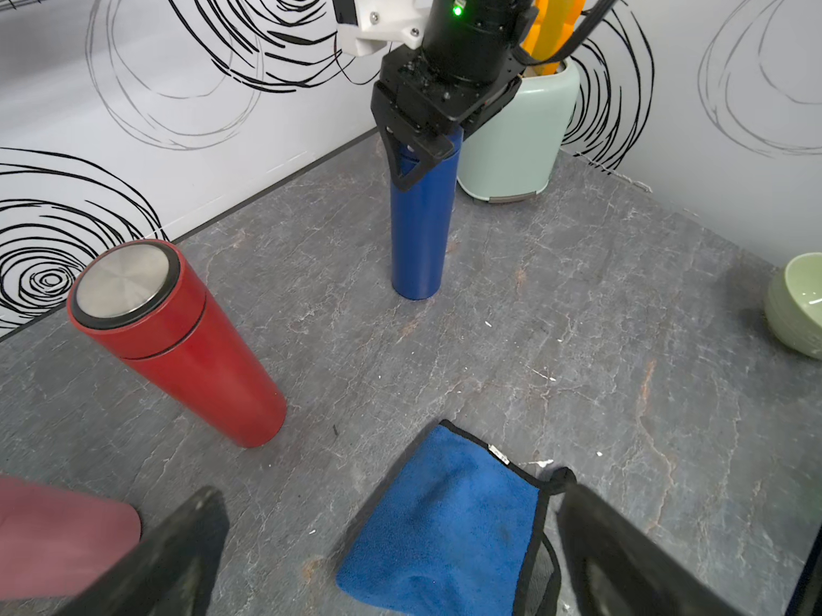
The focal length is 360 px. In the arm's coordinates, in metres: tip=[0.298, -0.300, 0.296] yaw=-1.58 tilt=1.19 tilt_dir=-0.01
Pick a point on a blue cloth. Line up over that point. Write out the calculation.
Blue cloth: pixel (434, 558)
Spot straight below the gripper: (389, 586)
Gap right in the picture: about 0.034 m
Gap up in the picture: about 0.014 m
Picture right, in the arm's axes = (cos(yaw), sin(yaw)) = (cos(-1.58), sin(-1.58)) = (-0.009, -1.000)
Picture up, in the arm's axes = (-sin(yaw), cos(yaw)) = (1.000, -0.009)
Move = gap right * picture right + gap up * picture up = 0.034 * (-0.009, -1.000) + 0.014 * (1.000, -0.009) = (0.014, -0.034) m
New position = tip + move = (0.298, -0.300) + (0.014, -0.034) = (0.312, -0.334) m
Length of the move = sqrt(0.014^2 + (-0.034)^2) = 0.037 m
Lined up before moving (within 0.02 m)? 0.037 >= 0.02, so no
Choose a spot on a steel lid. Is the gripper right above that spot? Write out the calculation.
Steel lid: pixel (126, 283)
Spot straight below the gripper: (389, 586)
Gap right in the picture: about -0.148 m
Gap up in the picture: about 0.115 m
Picture right, in the arm's axes = (cos(yaw), sin(yaw)) = (cos(-1.58), sin(-1.58)) = (-0.009, -1.000)
Picture up, in the arm's axes = (-sin(yaw), cos(yaw)) = (1.000, -0.009)
Move = gap right * picture right + gap up * picture up = -0.148 * (-0.009, -1.000) + 0.115 * (1.000, -0.009) = (0.116, 0.147) m
New position = tip + move = (0.298, -0.300) + (0.116, 0.147) = (0.414, -0.153) m
Length of the move = sqrt(0.116^2 + 0.147^2) = 0.187 m
Lined up (within 0.02 m)? 0.187 >= 0.02, so no
